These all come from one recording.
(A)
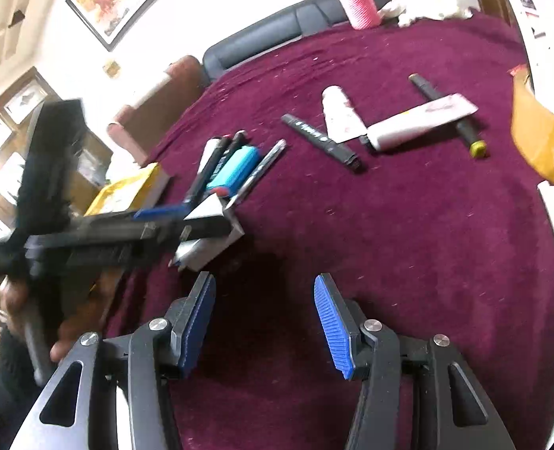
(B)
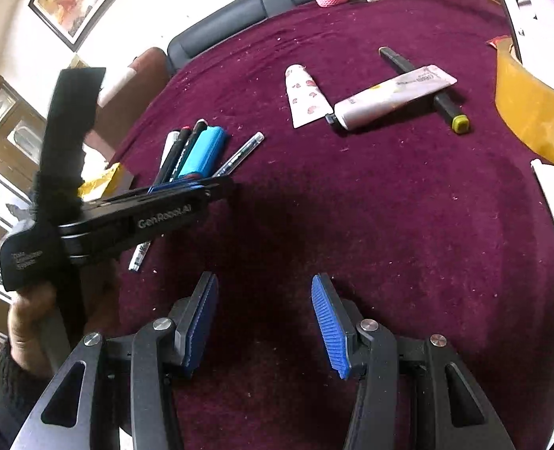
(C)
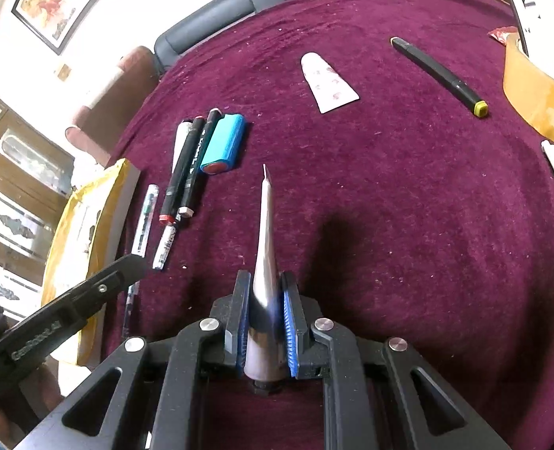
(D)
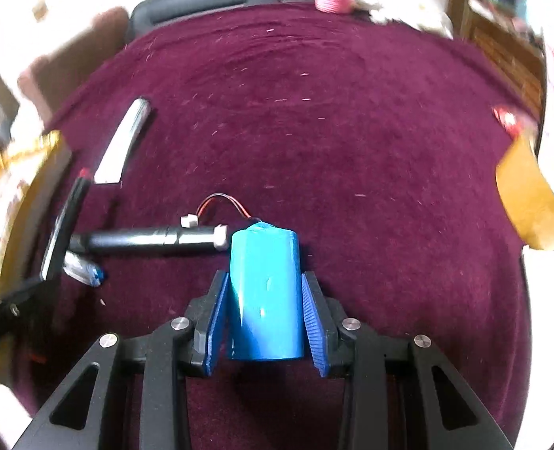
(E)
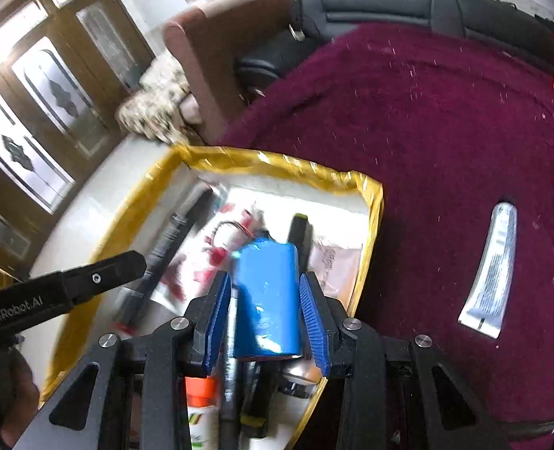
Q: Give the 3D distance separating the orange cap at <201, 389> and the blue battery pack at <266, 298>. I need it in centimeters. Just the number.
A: 7.5
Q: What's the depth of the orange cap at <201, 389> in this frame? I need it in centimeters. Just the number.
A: 11.4
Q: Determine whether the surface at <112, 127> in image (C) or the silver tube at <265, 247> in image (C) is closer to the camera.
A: silver tube at <265, 247> in image (C)
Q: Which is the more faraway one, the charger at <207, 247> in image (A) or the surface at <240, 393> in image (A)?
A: charger at <207, 247> in image (A)
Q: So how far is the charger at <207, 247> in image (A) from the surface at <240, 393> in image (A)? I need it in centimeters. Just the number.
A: 11.3
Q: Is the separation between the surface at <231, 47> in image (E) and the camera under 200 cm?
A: Yes
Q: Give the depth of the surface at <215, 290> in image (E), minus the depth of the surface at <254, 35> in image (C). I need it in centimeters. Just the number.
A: -30.6
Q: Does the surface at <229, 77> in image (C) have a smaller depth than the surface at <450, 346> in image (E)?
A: No
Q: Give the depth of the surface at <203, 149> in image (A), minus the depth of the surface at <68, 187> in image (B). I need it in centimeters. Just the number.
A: 30.5
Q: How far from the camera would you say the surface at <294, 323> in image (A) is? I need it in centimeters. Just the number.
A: 14.2
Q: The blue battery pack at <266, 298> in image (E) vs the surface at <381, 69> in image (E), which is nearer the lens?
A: blue battery pack at <266, 298> in image (E)
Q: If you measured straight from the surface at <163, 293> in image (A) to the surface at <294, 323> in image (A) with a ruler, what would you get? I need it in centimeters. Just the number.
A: 14.4
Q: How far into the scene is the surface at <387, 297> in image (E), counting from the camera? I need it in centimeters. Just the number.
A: 14.3
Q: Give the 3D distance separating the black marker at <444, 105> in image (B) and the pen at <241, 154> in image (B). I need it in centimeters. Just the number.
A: 17.4
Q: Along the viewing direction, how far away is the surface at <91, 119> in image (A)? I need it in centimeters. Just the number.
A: 241.1
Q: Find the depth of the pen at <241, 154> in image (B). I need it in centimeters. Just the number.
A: 21.1
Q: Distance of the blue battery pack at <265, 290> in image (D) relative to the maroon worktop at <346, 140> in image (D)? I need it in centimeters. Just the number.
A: 13.5
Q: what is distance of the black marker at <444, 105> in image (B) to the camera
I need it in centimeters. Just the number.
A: 12.7
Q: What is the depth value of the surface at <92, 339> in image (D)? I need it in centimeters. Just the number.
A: 11.9
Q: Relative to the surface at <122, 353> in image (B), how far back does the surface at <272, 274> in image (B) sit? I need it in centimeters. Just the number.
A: 8.1
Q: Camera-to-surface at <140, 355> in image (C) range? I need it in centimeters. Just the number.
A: 5.6
